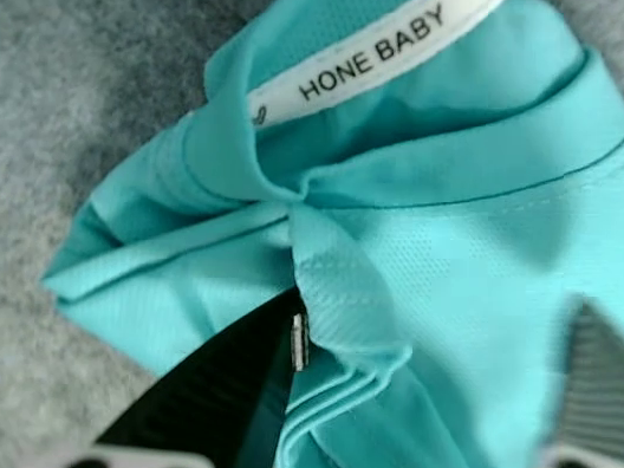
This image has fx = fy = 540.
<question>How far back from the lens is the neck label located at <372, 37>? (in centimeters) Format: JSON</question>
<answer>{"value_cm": 10.7}</answer>
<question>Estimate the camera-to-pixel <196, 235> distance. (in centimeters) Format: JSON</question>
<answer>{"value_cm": 12.0}</answer>
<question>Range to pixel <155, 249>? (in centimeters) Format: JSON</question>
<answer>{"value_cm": 12.1}</answer>
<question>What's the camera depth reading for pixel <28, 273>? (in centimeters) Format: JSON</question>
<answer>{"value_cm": 13.6}</answer>
